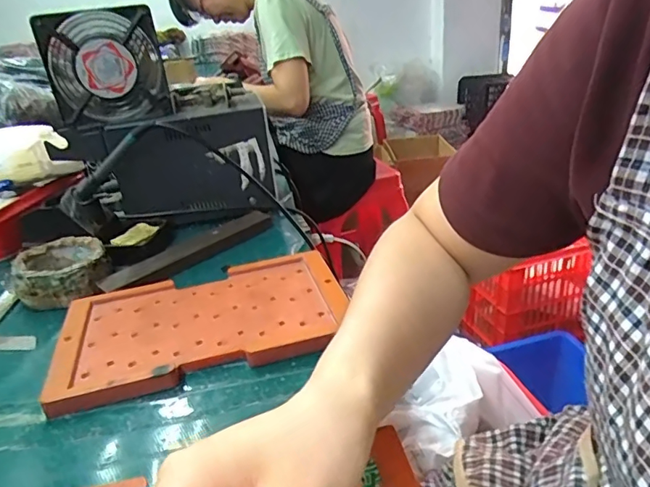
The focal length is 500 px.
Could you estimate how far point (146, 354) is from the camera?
392 mm

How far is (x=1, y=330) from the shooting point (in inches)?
17.76

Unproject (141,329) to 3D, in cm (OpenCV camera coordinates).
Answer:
(-15.6, 7.3, 42.3)

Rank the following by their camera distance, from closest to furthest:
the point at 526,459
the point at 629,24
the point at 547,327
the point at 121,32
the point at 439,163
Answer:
the point at 629,24
the point at 526,459
the point at 121,32
the point at 547,327
the point at 439,163

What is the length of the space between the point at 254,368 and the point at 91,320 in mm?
162

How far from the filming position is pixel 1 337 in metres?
0.442

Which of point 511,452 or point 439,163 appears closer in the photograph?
point 511,452

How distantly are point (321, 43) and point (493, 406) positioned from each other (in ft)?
3.093

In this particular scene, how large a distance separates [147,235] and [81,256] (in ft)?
0.238

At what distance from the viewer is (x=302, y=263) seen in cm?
49.7

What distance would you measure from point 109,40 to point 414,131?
7.521 ft

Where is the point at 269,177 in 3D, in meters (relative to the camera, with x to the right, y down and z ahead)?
(-0.070, -0.083, 0.628)

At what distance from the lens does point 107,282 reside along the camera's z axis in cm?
48.6

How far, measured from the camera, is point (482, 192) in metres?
0.307

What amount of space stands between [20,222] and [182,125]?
0.214 metres

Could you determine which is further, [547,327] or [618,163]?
[547,327]

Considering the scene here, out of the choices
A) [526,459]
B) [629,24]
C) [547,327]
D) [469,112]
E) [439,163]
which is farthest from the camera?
[469,112]

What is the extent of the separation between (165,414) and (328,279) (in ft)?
0.602

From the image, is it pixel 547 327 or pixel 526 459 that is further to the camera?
pixel 547 327

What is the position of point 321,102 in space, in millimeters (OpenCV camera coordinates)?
(-11, -376, 1330)

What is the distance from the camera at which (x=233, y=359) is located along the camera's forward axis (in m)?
0.391

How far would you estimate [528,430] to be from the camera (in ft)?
1.444

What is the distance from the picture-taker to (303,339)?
1.282ft
